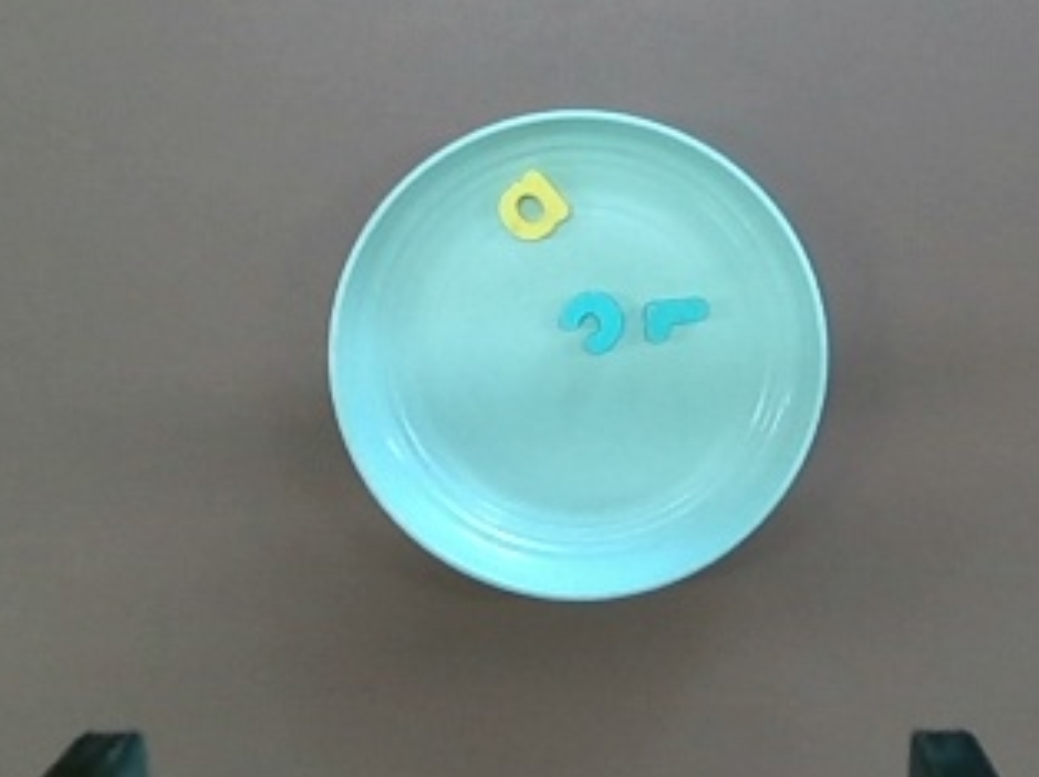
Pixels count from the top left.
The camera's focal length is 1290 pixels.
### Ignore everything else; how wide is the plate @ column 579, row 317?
About 19.6 cm across.

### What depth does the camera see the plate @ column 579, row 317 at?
The plate @ column 579, row 317 sits about 52.6 cm away.

